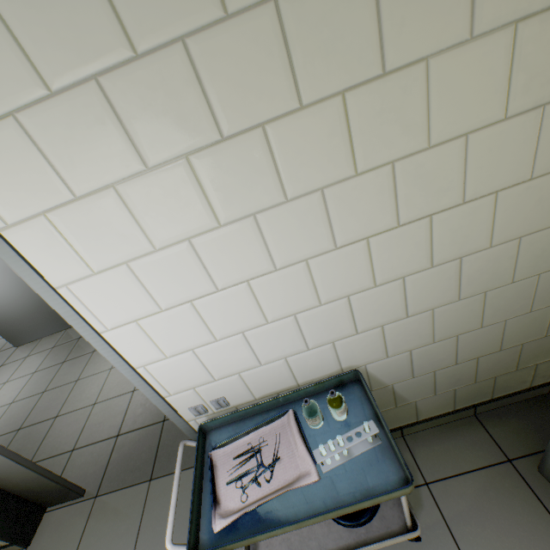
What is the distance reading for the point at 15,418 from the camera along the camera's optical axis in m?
3.43

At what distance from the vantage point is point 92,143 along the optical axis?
0.80 meters

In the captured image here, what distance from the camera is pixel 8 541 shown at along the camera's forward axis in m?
2.07

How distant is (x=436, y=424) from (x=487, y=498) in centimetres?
42

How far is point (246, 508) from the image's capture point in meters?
1.13

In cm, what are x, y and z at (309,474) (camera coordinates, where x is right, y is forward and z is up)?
(15, 115, -84)

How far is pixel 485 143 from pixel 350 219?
504 millimetres

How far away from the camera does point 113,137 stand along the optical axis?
0.79 m

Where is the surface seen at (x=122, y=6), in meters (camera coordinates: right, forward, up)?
(-0.36, 0.66, 0.64)

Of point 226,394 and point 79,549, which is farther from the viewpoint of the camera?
point 79,549

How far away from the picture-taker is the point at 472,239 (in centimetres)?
113

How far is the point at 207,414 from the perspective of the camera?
1.55 meters

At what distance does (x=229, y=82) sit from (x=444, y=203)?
0.85 meters

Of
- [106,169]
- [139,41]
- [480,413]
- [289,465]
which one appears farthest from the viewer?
[480,413]

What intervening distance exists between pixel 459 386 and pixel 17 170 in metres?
2.32

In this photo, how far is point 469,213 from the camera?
1.07m

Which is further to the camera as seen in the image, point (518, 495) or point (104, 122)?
point (518, 495)

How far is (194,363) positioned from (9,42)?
1216 millimetres

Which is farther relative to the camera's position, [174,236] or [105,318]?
[105,318]

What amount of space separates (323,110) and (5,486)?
10.9 ft

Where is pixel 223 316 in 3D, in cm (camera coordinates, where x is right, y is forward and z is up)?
(-22, 119, -18)

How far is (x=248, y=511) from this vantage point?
1154mm

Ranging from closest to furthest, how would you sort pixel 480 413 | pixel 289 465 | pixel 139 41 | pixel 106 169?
pixel 139 41 → pixel 106 169 → pixel 289 465 → pixel 480 413
